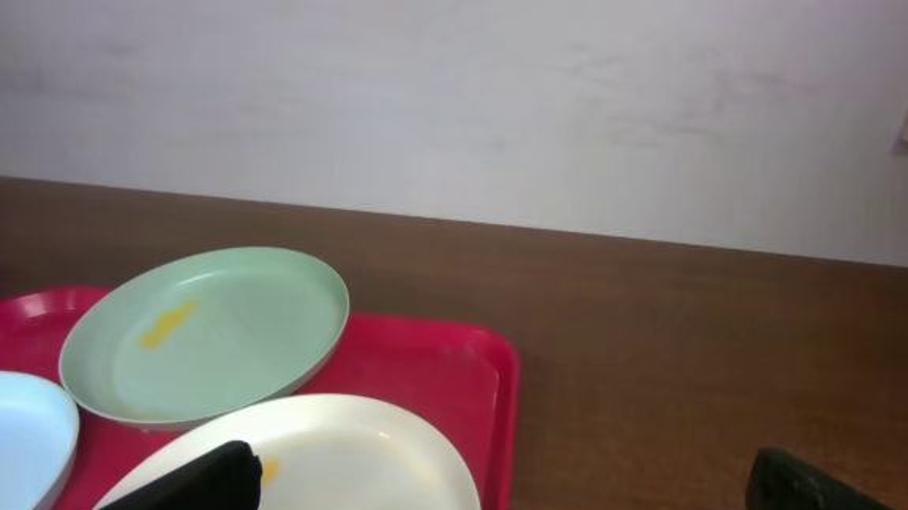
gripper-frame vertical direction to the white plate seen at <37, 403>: down
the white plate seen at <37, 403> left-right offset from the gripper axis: left 11.3 inches
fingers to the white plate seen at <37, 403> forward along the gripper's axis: 7.1 inches
